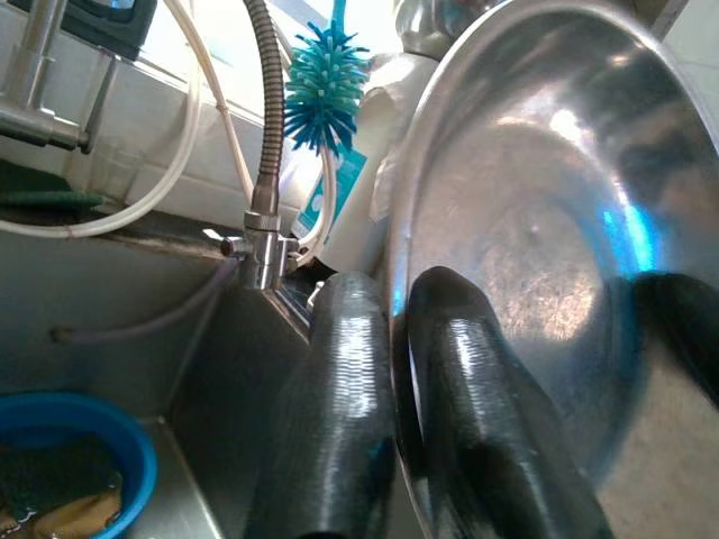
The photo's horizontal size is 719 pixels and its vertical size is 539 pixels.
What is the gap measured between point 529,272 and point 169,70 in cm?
39.4

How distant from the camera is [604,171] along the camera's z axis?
177mm

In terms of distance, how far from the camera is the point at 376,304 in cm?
7.8

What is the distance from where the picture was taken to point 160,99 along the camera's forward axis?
0.407 meters

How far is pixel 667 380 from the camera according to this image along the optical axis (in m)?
0.172

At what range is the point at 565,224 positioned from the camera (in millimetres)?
167

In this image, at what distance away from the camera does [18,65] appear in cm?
30.2

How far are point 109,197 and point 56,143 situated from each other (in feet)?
0.235

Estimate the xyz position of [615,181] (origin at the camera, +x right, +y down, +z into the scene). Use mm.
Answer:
(102, -35, 179)

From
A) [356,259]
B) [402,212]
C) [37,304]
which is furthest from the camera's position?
[356,259]

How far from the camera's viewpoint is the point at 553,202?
6.42 inches

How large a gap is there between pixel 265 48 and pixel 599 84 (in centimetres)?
20.7

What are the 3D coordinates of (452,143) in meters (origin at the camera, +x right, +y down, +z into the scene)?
(0.027, -0.037, 0.132)

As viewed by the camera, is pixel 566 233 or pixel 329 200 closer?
pixel 566 233

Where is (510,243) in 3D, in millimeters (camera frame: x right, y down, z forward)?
(49, -8, 148)

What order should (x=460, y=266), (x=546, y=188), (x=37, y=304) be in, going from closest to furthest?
(x=460, y=266) → (x=546, y=188) → (x=37, y=304)

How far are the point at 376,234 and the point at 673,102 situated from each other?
31.8 cm

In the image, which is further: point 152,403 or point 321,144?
point 152,403

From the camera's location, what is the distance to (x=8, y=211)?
0.321 meters

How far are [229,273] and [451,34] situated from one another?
0.321 m

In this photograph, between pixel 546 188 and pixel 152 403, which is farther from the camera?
pixel 152 403

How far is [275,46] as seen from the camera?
0.285 meters

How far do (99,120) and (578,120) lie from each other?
1.175 ft
